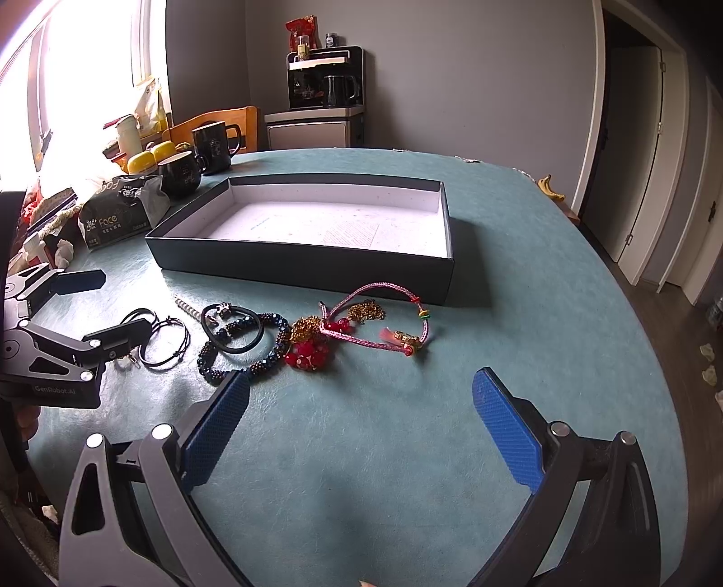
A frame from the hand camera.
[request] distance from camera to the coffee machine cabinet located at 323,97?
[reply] 111.4 cm
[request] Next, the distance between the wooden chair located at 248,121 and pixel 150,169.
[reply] 43.3 cm
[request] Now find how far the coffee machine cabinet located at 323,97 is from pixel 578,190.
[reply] 151.4 cm
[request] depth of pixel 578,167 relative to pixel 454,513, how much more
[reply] 99.1 cm
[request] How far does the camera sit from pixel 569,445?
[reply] 5.3 cm
